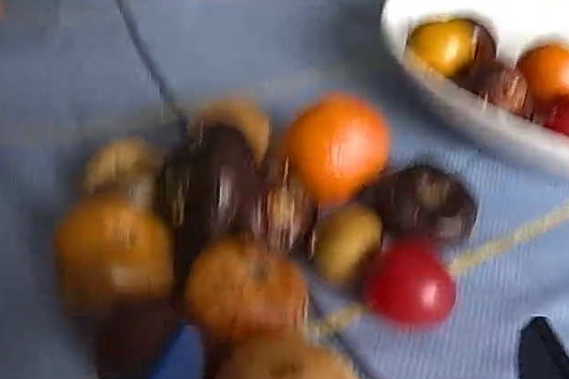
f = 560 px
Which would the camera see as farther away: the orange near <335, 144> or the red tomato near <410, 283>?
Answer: orange
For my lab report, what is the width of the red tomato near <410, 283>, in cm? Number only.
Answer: 3.1
